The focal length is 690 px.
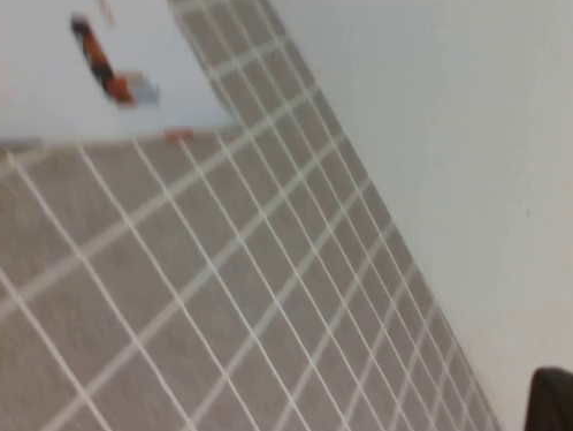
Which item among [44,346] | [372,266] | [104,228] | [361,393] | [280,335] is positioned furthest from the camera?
[372,266]

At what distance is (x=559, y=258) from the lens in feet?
1.854

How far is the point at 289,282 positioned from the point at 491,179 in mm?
216

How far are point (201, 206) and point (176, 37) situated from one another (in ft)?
0.351

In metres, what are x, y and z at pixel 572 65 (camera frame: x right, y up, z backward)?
(0.199, 0.105, -0.486)

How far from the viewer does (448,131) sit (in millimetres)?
543

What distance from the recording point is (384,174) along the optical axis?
582 mm

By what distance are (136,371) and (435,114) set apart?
337mm

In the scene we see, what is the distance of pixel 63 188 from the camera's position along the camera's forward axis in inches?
11.42

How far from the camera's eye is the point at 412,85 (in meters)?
0.535

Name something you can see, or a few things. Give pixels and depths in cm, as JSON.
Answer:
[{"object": "book", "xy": [5, 46], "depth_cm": 29.0}]

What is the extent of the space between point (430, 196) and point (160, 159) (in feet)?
0.956

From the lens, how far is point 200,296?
346 millimetres

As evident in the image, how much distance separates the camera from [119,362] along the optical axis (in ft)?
0.939

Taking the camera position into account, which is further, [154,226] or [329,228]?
[329,228]

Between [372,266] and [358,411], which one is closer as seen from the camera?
[358,411]

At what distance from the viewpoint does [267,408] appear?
0.368 meters

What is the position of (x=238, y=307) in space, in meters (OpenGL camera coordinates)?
(-0.026, -0.049, -0.371)
